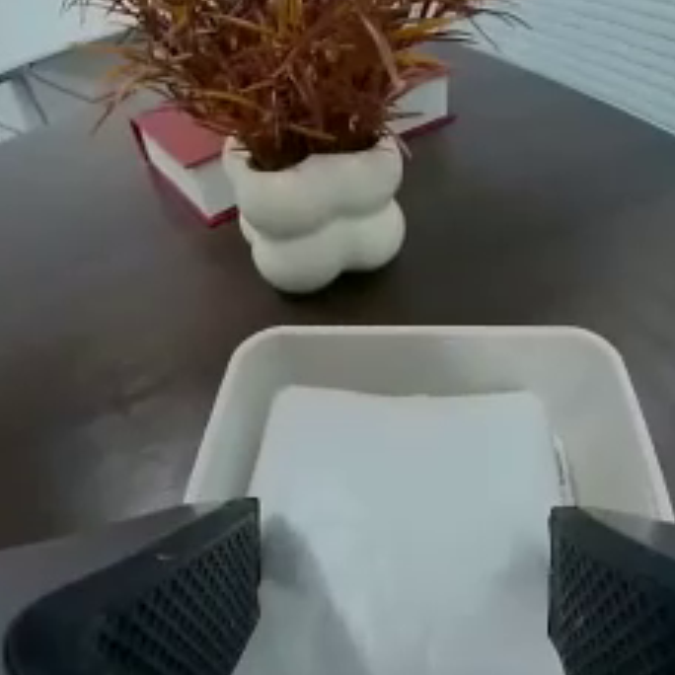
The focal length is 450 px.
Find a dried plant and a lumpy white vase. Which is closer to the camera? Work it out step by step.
Dried plant: at (282, 7), depth ≈ 15.9 cm
Lumpy white vase: at (321, 217), depth ≈ 23.9 cm
Depths: 15.9 < 23.9
Answer: dried plant
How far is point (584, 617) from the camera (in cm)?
7.3
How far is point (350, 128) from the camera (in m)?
0.219
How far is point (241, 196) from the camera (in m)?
0.234
